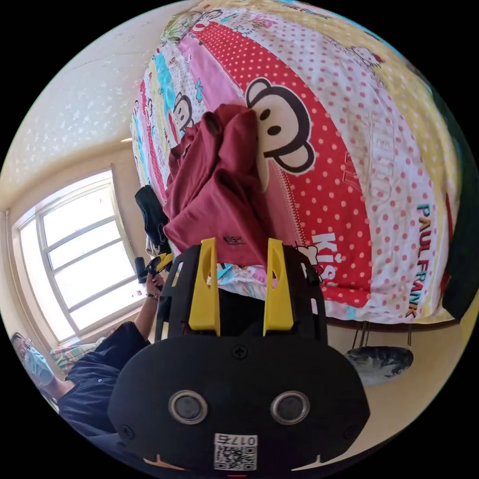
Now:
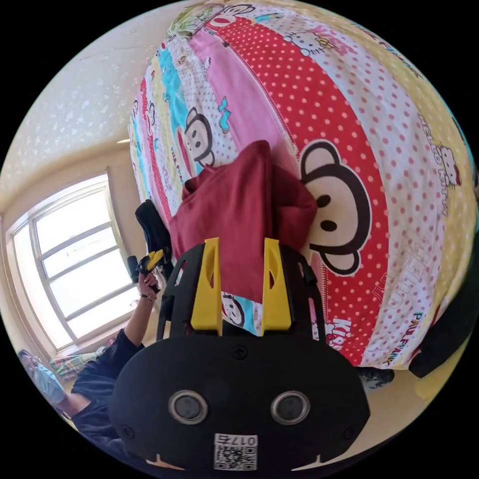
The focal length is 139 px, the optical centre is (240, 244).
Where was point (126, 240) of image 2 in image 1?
[130, 233]
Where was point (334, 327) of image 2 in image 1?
[316, 249]
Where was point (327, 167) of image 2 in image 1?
[262, 92]
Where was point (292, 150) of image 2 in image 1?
[239, 92]
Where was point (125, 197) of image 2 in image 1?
[128, 192]
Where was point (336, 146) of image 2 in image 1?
[266, 78]
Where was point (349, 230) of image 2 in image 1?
[292, 126]
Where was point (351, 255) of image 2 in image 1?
[302, 147]
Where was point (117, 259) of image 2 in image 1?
[121, 251]
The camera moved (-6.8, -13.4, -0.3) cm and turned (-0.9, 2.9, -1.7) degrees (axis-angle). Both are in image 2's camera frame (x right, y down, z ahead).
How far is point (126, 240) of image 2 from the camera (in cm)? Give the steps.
Match in image 1: (130, 233)
Lens distortion: too large to triangulate
Depth ≈ 108.5 cm
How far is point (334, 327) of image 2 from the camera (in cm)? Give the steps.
Match in image 1: (316, 249)
Lens distortion: too large to triangulate
Depth ≈ 18.0 cm
